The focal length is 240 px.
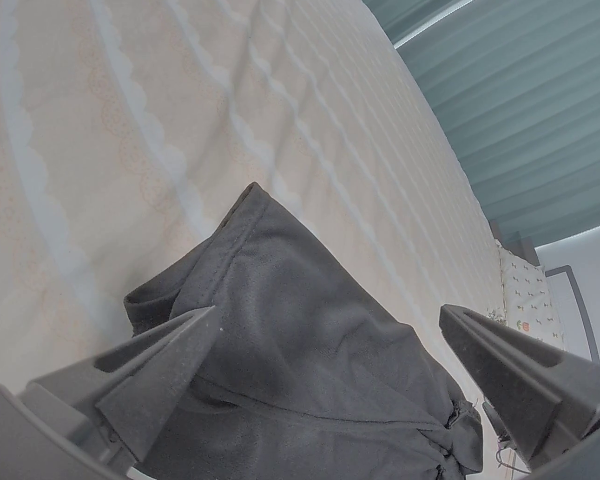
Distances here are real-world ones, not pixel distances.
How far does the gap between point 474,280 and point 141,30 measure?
0.85 meters

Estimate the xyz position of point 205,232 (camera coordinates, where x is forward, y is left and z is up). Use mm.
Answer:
(153, 61, 4)

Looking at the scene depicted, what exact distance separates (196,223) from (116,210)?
0.05 meters

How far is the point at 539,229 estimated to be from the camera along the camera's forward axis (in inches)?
51.79

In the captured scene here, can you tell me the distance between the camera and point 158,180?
135 mm

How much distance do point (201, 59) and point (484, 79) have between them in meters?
1.59

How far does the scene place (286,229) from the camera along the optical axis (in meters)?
0.18

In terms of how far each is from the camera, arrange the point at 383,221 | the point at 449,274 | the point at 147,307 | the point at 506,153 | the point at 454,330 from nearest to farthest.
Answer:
the point at 454,330, the point at 147,307, the point at 383,221, the point at 449,274, the point at 506,153

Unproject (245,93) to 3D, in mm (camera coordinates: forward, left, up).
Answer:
(197, 55, 133)

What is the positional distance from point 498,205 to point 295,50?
6.006 ft

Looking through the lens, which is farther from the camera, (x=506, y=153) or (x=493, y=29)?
(x=506, y=153)

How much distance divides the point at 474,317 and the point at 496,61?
1644 mm

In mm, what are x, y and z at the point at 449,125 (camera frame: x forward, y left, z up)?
(1246, -954, 705)

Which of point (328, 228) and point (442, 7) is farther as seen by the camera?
point (442, 7)

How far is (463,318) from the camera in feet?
0.25

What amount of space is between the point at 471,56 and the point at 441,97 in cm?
32.1

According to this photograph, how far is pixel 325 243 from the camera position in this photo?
0.757ft

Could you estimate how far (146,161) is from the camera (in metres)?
0.13

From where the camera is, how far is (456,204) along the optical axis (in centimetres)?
68.5

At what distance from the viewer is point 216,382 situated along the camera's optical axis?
0.12 m

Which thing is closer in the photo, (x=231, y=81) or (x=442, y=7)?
(x=231, y=81)

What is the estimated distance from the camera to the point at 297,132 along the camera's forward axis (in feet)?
0.78

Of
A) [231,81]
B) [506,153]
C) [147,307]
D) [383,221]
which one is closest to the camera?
[147,307]
